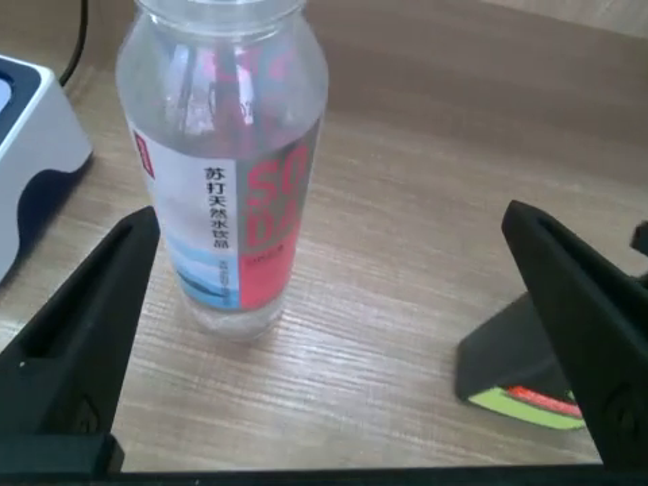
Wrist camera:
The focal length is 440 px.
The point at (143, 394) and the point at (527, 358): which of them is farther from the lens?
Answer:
the point at (143, 394)
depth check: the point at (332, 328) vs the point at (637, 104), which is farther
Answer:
the point at (637, 104)
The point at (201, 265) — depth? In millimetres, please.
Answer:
155 mm
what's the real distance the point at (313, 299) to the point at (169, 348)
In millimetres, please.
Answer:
83 mm
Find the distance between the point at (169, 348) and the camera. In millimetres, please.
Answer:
230 mm
